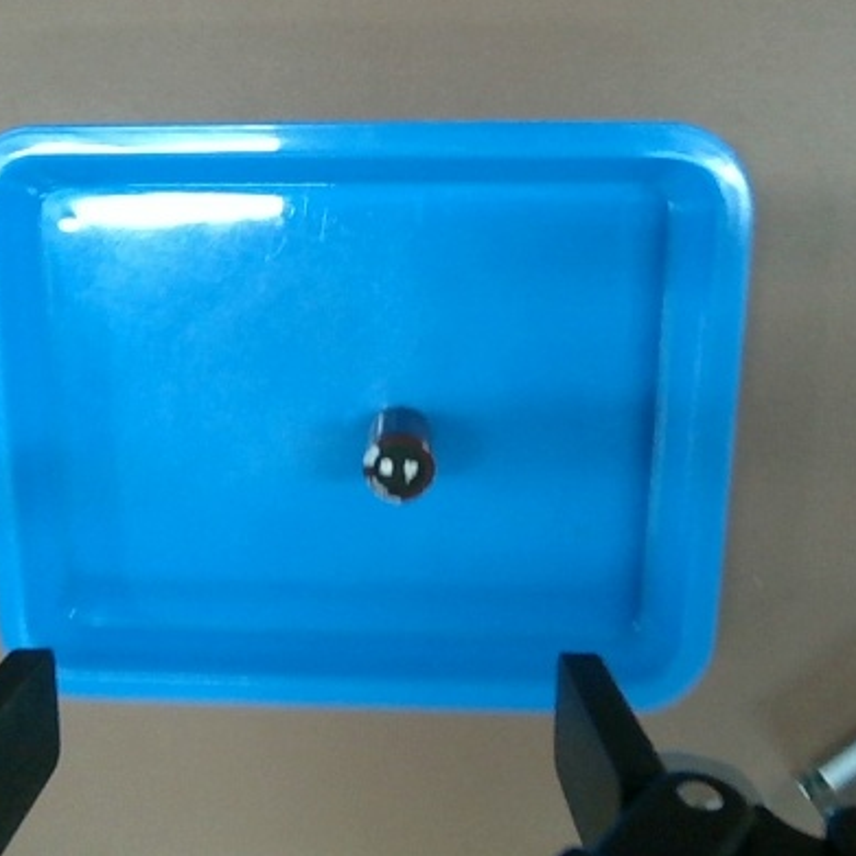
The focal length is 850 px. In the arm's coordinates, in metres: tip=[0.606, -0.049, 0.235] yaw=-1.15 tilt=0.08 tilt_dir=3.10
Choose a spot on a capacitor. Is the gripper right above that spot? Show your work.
Capacitor: pixel (397, 456)
Going straight down, the gripper lands at: (356, 428)
Offset right in the image ≈ 0.019 m
Offset up in the image ≈ -0.001 m
Image right, in the arm's axes = (cos(yaw), sin(yaw)) = (cos(-1.15), sin(-1.15)) = (0.408, -0.913)
Image up, in the arm's axes = (-sin(yaw), cos(yaw)) = (0.913, 0.408)
Move = offset right × image right + offset up × image up = 0.019 × (0.408, -0.913) + (-0.001) × (0.913, 0.408) = (0.007, -0.018) m
Goal = tip + move = (0.606, -0.049) + (0.007, -0.018) = (0.613, -0.067) m
Length of the move = √(0.007² + (-0.018)²) = 0.019 m
Lined up (within 0.02 m)? 0.019 < 0.02, so yes
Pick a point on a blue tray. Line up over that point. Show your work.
Blue tray: pixel (5, 395)
Going straight down, the gripper lands at: (356, 428)
Offset right in the image ≈ -0.155 m
Offset up in the image ≈ 0.023 m
Image right, in the arm's axes = (cos(yaw), sin(yaw)) = (cos(-1.15), sin(-1.15)) = (0.408, -0.913)
Image up, in the arm's axes = (-sin(yaw), cos(yaw)) = (0.913, 0.408)
Move = offset right × image right + offset up × image up = -0.155 × (0.408, -0.913) + 0.023 × (0.913, 0.408) = (-0.042, 0.151) m
Goal = tip + move = (0.606, -0.049) + (-0.042, 0.151) = (0.564, 0.102) m
Length of the move = √((-0.042)² + 0.151²) = 0.157 m
Lined up to begin with (within 0.02 m)? 0.157 ≥ 0.02, so no
